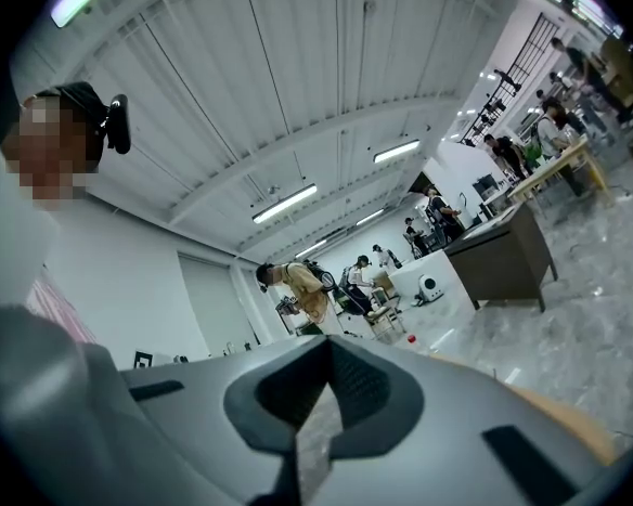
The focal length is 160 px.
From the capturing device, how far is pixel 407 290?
2.802m

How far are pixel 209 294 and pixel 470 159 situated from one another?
19.932 ft

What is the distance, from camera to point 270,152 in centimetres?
168.1

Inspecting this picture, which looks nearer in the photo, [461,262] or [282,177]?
[461,262]

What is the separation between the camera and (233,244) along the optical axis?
3.178 meters

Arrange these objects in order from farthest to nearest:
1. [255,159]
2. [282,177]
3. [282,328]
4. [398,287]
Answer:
[282,328]
[398,287]
[282,177]
[255,159]

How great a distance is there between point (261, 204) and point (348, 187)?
188.8 centimetres

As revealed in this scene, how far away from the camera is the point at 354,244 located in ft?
14.724

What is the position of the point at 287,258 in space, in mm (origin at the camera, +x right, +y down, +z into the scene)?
(-776, 145, 4395)

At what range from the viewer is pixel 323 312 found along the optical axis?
4.459 ft

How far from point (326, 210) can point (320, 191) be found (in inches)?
28.31

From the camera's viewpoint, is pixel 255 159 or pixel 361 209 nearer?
pixel 255 159

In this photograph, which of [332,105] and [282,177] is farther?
[282,177]

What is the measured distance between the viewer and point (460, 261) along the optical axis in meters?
1.164

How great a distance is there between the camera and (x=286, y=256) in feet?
14.389

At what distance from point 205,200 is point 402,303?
11.421ft

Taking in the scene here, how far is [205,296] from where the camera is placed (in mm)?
2209

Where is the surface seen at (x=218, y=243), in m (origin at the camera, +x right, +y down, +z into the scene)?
(-1.737, -0.176, 2.699)

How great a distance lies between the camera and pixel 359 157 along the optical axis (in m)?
2.685

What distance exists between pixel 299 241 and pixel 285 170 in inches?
92.85

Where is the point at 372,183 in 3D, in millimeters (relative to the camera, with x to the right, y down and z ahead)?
(1310, -1669, 3600)

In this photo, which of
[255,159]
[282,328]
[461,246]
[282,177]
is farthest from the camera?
[282,328]

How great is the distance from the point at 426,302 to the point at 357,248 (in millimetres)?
2569
